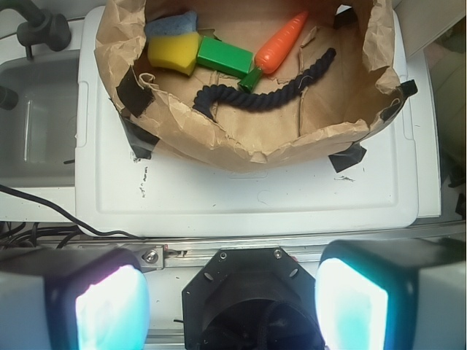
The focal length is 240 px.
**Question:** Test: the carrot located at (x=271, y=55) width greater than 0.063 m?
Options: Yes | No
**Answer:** No

